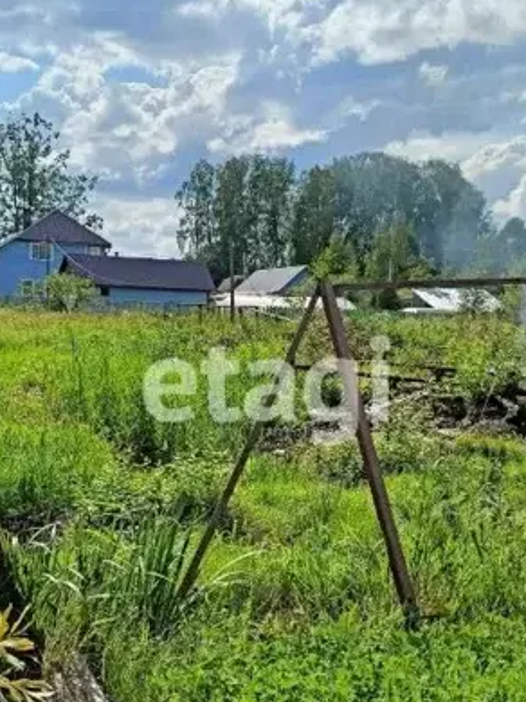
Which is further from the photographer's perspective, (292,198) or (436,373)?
(292,198)

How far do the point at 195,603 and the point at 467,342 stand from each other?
10.2 metres

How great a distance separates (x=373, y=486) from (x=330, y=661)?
866mm

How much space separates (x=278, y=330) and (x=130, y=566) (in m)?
13.5

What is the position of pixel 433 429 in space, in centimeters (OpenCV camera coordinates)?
(149, 69, 918)

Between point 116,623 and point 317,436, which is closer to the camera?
point 116,623

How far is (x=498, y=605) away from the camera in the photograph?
4.67 metres

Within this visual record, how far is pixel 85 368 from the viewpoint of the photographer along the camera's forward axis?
9.78 meters

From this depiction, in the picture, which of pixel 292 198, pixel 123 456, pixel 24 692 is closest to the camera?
pixel 24 692

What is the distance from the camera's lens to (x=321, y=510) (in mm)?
6104

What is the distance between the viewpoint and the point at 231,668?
149 inches

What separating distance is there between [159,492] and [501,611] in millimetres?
2043

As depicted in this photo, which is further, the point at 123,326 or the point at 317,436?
the point at 123,326

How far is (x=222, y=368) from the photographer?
445 inches

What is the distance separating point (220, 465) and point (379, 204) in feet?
212

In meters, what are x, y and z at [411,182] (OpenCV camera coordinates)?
(10.39, -11.74, 74.19)

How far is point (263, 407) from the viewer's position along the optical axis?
4982 mm

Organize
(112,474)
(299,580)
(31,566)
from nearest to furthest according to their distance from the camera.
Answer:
(31,566) < (299,580) < (112,474)

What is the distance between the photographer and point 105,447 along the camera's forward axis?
743cm

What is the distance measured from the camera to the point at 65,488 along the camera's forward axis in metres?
6.00

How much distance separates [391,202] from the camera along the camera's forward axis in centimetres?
7094

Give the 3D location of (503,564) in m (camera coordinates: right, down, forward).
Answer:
(1.13, 1.01, 4.93)

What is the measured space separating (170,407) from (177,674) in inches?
197
